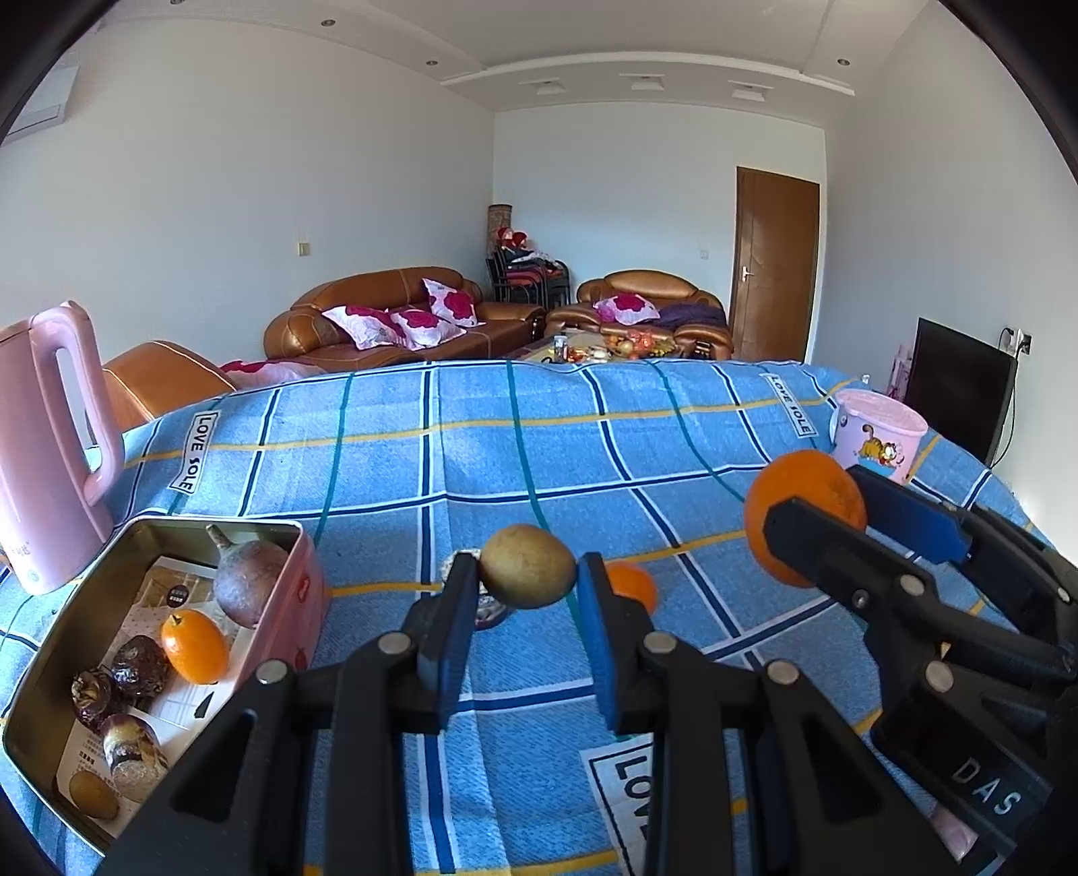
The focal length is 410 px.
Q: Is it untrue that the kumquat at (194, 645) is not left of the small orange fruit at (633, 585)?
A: Yes
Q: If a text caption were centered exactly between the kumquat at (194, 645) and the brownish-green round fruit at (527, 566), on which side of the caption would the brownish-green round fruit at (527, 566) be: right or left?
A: Right
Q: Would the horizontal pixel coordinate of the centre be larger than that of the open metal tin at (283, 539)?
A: Yes
